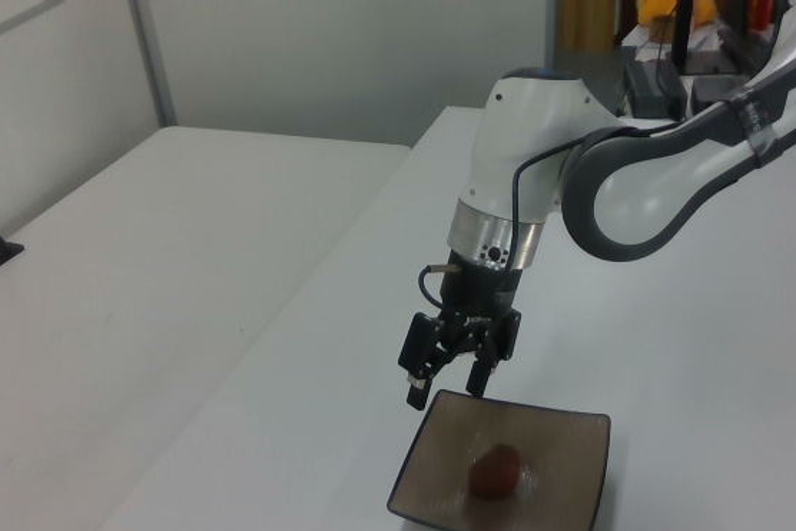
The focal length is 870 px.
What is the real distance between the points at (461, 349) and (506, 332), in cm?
7.9
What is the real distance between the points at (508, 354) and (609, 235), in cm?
25.6
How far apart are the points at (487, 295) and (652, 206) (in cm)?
19.2
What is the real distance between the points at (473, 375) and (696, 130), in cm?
36.4
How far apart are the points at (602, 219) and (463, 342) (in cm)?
21.4
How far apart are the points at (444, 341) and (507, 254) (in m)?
0.12
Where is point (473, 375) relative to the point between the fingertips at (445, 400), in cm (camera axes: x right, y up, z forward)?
3.1, 2.5, 2.5
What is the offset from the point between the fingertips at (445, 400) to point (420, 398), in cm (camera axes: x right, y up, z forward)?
-2.9, 0.4, -4.3
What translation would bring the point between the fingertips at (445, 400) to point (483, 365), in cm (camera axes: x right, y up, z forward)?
4.1, 3.6, 1.4
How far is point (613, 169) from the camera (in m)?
0.71
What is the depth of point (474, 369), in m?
0.95
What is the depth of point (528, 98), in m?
0.77
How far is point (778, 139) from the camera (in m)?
0.71
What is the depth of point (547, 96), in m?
0.76
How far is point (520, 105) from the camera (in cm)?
76.9
